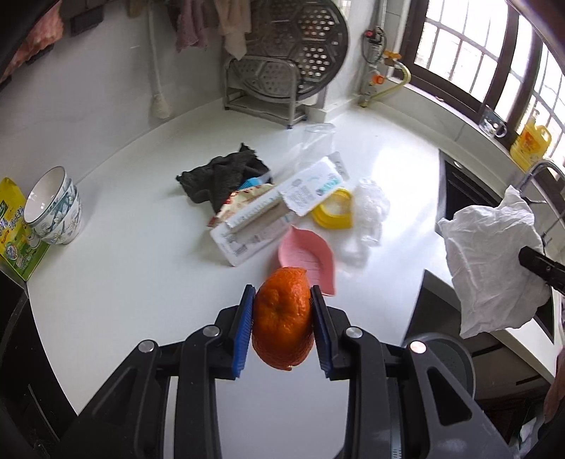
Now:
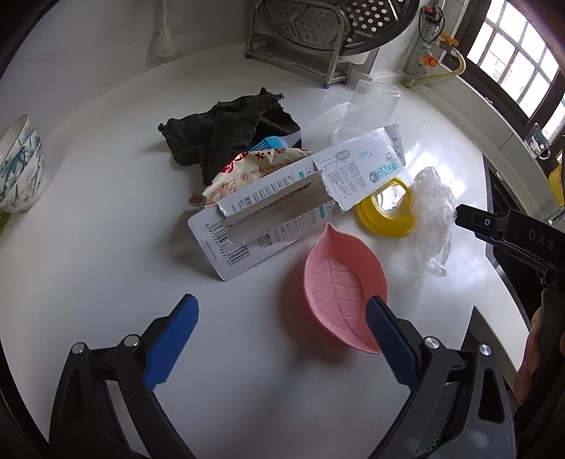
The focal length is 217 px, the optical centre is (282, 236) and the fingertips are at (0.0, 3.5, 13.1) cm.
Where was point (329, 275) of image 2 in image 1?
[297, 256]
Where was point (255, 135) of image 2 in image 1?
[241, 179]
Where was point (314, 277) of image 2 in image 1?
[287, 258]
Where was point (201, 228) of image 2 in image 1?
[218, 236]
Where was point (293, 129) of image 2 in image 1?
[265, 171]
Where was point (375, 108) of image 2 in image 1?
[320, 144]
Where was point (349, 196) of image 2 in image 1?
[303, 207]
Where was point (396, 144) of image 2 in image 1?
[338, 165]
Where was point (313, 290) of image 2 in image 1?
[287, 266]
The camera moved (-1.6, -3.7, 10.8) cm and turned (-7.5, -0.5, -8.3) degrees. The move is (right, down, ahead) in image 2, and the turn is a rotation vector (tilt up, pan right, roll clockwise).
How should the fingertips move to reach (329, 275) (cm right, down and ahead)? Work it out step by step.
In image 1: (297, 256)
Lens distortion: small
Without the rotation = (297, 256) rotated by (7.5, 0.5, 8.3) degrees = (298, 230)
Disparity in y = 230 - 275 = -45 px
Pixels from centre = 230 - 236 = -6 px
Depth = (focal length * move down - pixels from centre * move ahead) / disparity = (217 * (-3.7) - (-6) * 10.8) / (-45) = (-802.9 - (-64.8)) / (-45) = -738.1 / (-45) = 16.4 cm
Right of the camera ~ 3.7 cm
Down from the camera ~ 3.0 cm
Offset = (right, down, depth) - fingertips = (3.7, 3.0, 16.4) - (0.0, 3.5, 13.1) = (3.7, -0.5, 3.3) cm
Would the fingertips close on that exact spot? no
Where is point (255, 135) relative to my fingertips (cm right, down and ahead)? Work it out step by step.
In image 1: (241, 179)
Lens distortion: small
Without the rotation = (241, 179) rotated by (7.5, 0.5, 8.3) degrees = (252, 142)
Disparity in y = 142 - 135 = 7 px, too small to triangulate
Depth ~ 17.7 cm
Right of the camera ~ -2.4 cm
Down from the camera ~ -9.0 cm
Offset = (right, down, depth) - fingertips = (-2.4, -9.0, 17.7) - (0.0, 3.5, 13.1) = (-2.4, -12.5, 4.6) cm
Would the fingertips close on that exact spot? no
